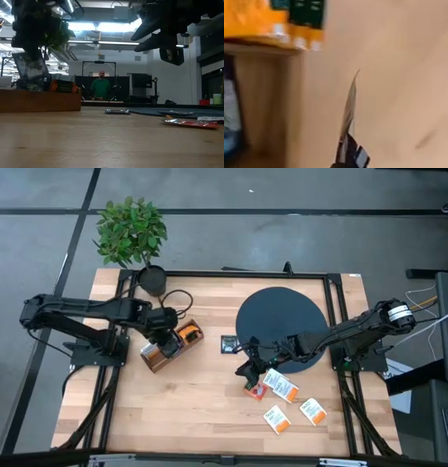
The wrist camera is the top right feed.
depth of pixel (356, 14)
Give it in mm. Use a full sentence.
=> From where the picture was taken, pixel (356, 14) is about 249 mm away.
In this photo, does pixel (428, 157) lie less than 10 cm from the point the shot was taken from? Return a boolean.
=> False
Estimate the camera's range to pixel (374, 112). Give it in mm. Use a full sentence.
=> Pixel (374, 112) sits 258 mm from the camera.
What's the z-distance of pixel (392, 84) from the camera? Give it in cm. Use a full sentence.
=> Pixel (392, 84) has a depth from the camera of 26.2 cm.
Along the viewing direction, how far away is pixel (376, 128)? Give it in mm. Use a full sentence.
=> Pixel (376, 128) lies at roughly 259 mm from the camera.
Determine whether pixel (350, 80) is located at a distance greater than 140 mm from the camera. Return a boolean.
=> True
